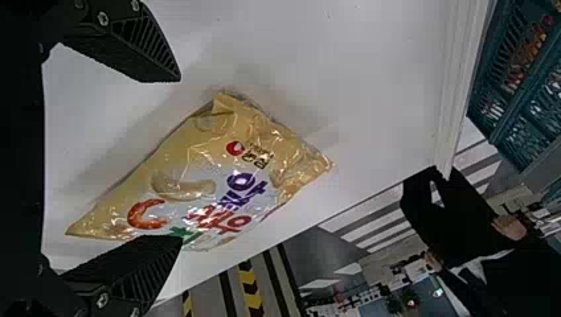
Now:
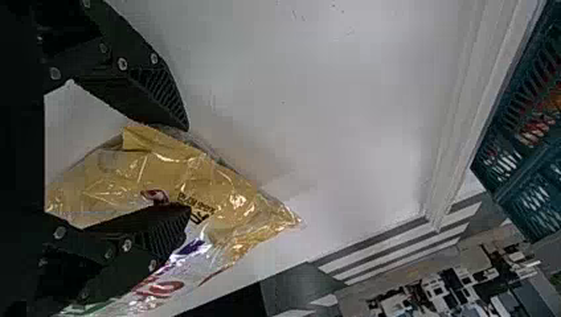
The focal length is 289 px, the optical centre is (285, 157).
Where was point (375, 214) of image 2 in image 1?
[391, 167]
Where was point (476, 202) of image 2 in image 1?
[494, 162]
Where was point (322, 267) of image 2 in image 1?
[344, 236]
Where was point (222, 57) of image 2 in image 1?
[276, 48]
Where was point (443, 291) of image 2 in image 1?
hidden
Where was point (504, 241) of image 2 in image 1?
[526, 199]
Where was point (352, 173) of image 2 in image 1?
[369, 130]
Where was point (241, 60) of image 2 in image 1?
[288, 48]
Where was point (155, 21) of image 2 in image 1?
[236, 29]
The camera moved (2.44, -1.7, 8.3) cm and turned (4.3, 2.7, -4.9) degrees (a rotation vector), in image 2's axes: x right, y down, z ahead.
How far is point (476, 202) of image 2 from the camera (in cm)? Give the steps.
In image 1: (494, 162)
Lens distortion: small
Without the rotation = (494, 162) rotated by (-4.3, -2.7, 4.9) degrees = (473, 200)
Parallax in x = 473 - 476 = -3 px, too small to triangulate
Depth ~ 354.4 cm
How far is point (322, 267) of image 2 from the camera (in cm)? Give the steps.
In image 1: (344, 236)
Lens distortion: small
Without the rotation = (344, 236) rotated by (-4.3, -2.7, 4.9) degrees = (323, 263)
Parallax in y = 263 - 267 = -4 px, too small to triangulate
Depth ~ 394.2 cm
